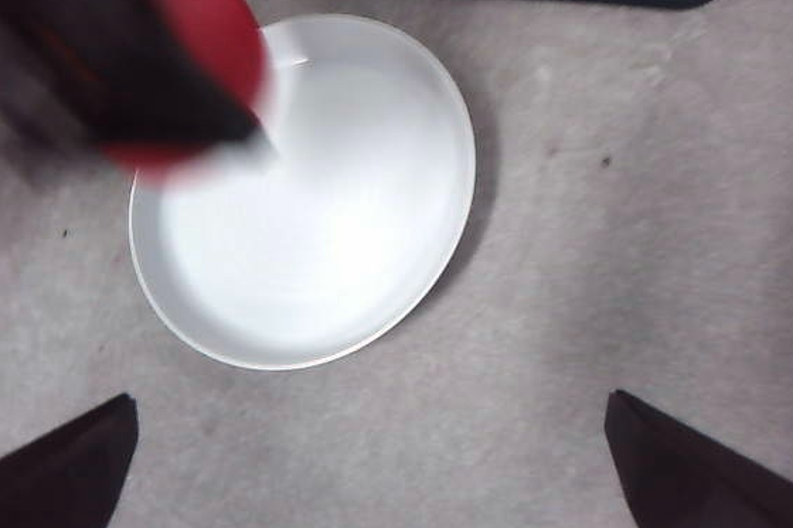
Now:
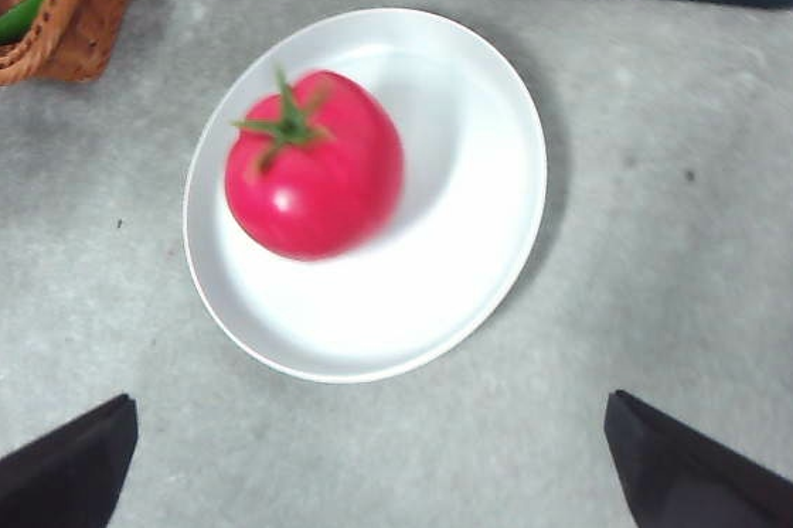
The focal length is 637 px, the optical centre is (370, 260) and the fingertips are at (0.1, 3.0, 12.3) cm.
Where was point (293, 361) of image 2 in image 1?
[240, 353]
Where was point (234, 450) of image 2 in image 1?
[183, 448]
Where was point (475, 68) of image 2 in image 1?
[409, 70]
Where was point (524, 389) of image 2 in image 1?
[462, 367]
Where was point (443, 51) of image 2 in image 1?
[379, 55]
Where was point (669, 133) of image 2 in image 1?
[585, 124]
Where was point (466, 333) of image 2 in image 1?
[403, 315]
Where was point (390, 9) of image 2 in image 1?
[328, 17]
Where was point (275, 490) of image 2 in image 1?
[225, 484]
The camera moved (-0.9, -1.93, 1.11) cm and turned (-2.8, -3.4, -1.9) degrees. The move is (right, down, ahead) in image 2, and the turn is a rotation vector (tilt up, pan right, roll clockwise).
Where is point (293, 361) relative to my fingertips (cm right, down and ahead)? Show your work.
In image 1: (240, 353)
Lens distortion: small
With the camera's turn undone = (240, 353) rotated by (2.8, 3.4, 1.9) degrees = (277, 317)
Disparity in y = 317 - 361 = -44 px
Pixels from centre = 317 - 260 = 57 px
Depth = (focal length * move down - pixels from centre * move ahead) / disparity = (637 * (-1.93) - 57 * 1.11) / (-44) = (-1229.41 - 63.27) / (-44) = -1292.68 / (-44) = 29.4 cm
Right of the camera = (x - centre x) * depth / focal length = (293 - 370) * 29.4 / 637 = -3.6 cm
Down from the camera = (y - centre y) * depth / focal length = (361 - 260) * 29.4 / 637 = 4.7 cm
Offset = (right, down, depth) - fingertips = (-3.6, 4.7, 29.4) - (0.1, 3.0, 12.3) = (-3.7, 1.7, 17.1) cm
If I closed now, would that point be between the fingertips? no
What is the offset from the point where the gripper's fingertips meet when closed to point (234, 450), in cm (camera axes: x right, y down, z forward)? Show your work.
In image 1: (183, 448)
Lens distortion: small
With the camera's turn undone = (183, 448) rotated by (2.8, 3.4, 1.9) degrees = (220, 407)
Disparity in y = 407 - 450 = -43 px
Pixels from centre = 407 - 260 = 147 px
Depth = (focal length * move down - pixels from centre * move ahead) / disparity = (637 * (-1.93) - 147 * 1.11) / (-43) = (-1229.41 - 163.17) / (-43) = -1392.58 / (-43) = 32.4 cm
Right of the camera = (x - centre x) * depth / focal length = (234 - 370) * 32.4 / 637 = -6.9 cm
Down from the camera = (y - centre y) * depth / focal length = (450 - 260) * 32.4 / 637 = 9.7 cm
Offset = (right, down, depth) - fingertips = (-6.9, 9.7, 32.4) - (0.1, 3.0, 12.3) = (-7.0, 6.7, 20.1) cm
If I closed now, would that point be between the fingertips? no
